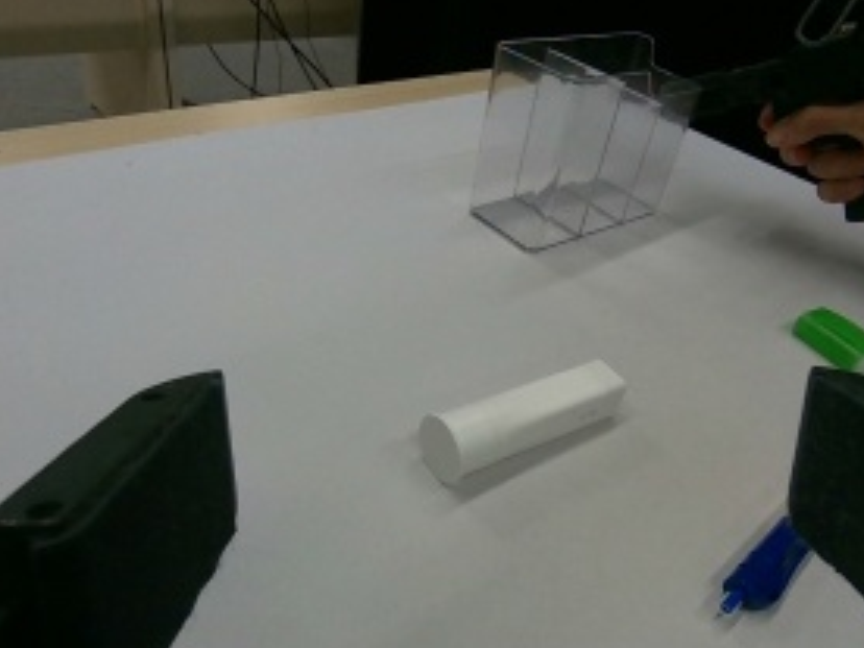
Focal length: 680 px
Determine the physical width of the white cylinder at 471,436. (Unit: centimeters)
About 2.3 cm.

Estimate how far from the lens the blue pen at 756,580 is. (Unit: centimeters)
About 22.9 cm.

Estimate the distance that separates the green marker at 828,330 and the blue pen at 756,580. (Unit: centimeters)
About 17.9 cm.

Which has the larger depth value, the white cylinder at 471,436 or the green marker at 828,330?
The green marker.

